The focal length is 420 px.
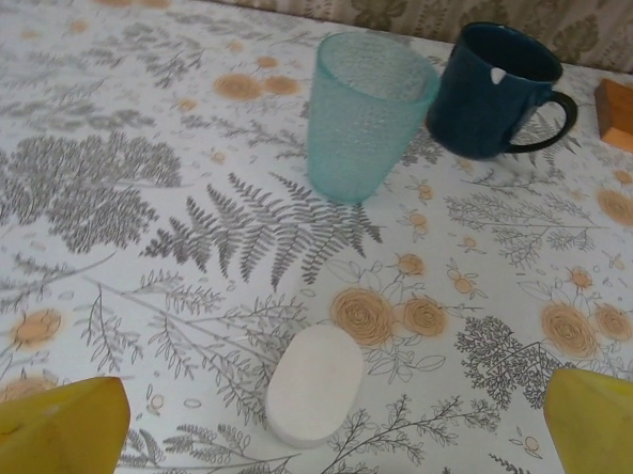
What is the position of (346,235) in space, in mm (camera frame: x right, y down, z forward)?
(22, -1, 293)

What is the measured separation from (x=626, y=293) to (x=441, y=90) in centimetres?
22.2

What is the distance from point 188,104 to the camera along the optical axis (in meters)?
0.35

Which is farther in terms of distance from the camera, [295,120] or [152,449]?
[295,120]

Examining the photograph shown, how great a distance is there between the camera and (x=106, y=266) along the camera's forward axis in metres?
0.24

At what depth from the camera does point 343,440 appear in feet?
0.68

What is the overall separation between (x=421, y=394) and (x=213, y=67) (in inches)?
12.93

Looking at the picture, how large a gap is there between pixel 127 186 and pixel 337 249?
14.7 cm

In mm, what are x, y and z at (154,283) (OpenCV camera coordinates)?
(-93, 27, 242)

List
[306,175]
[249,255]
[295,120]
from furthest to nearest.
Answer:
[295,120] → [306,175] → [249,255]

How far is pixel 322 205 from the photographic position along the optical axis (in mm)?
306

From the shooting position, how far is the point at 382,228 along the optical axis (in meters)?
0.30

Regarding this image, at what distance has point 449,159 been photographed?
1.219 ft

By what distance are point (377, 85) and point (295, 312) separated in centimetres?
16.3

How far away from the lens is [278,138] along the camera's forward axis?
34.3 centimetres

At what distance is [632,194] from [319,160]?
330mm

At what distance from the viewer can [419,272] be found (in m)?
0.28

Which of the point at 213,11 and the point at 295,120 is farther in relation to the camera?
the point at 213,11

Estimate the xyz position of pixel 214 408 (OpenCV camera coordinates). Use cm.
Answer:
(-5.1, 8.5, 20.6)

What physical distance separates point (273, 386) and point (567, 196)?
325 mm

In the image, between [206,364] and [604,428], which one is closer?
[604,428]

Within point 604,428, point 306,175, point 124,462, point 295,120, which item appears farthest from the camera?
point 295,120

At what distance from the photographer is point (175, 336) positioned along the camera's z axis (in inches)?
8.86
